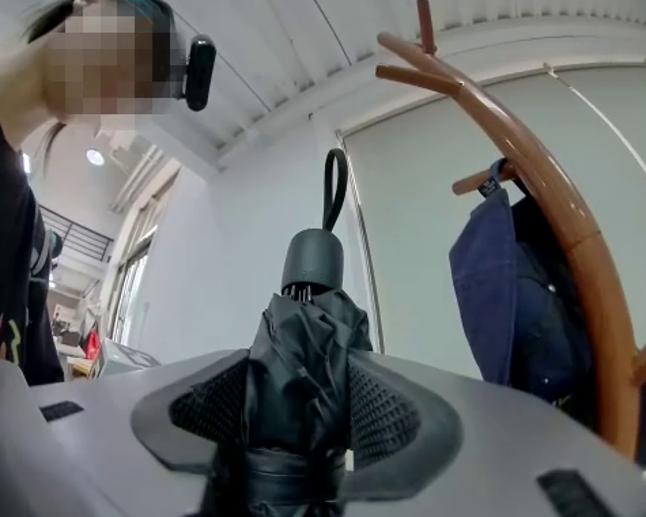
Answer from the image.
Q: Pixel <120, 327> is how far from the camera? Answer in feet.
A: The camera is 9.2 feet from pixel <120, 327>.
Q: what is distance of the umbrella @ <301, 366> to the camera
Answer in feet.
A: Roughly 0.3 feet from the viewpoint.
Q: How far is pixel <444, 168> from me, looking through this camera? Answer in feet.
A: That's 3.1 feet.
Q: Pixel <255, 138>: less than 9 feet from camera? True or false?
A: True.
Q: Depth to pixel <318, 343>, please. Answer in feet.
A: Close to 0.3 feet.
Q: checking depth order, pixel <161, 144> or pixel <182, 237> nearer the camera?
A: The nearer one is pixel <161, 144>.
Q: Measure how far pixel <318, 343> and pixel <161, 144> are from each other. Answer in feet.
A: Just about 6.7 feet.
